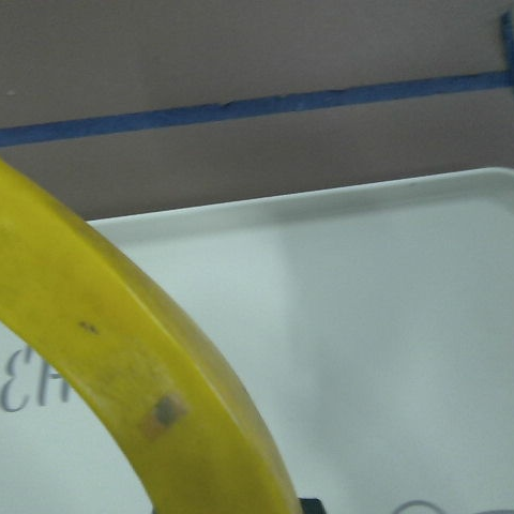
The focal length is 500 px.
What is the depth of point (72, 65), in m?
0.262
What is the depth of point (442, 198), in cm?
26.2
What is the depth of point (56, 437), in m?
0.235
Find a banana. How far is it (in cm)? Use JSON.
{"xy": [190, 431], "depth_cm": 10.4}
